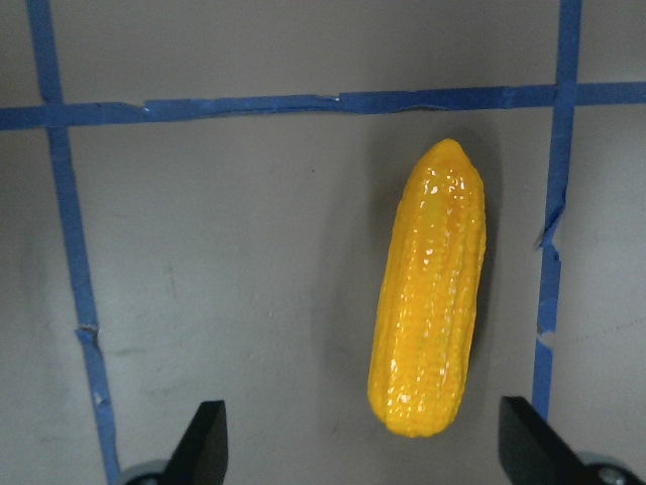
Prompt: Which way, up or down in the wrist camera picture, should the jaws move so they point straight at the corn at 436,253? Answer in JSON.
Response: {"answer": "up"}

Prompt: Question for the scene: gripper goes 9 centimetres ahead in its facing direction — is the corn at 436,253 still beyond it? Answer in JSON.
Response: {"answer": false}

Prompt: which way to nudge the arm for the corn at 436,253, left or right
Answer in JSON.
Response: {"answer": "right"}

